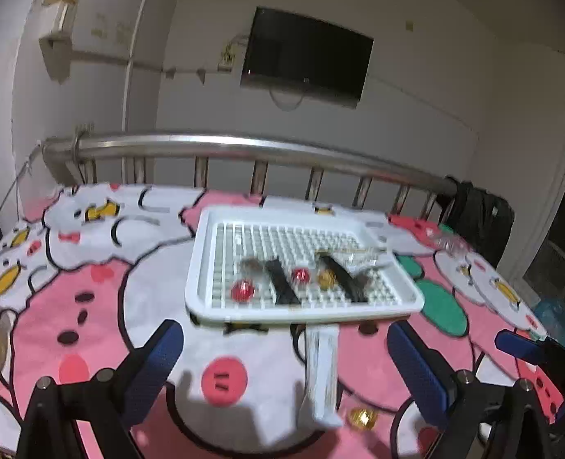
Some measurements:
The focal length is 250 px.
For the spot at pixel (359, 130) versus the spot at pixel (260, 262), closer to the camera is the spot at pixel (260, 262).
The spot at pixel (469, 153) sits 182.1 centimetres from the camera.
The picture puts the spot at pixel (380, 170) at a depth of 61.8 centimetres.
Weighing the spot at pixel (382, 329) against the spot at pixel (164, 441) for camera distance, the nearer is the spot at pixel (164, 441).
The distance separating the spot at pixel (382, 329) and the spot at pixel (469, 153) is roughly 238.4 centimetres.
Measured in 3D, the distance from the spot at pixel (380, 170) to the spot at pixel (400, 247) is 22.3 centimetres.
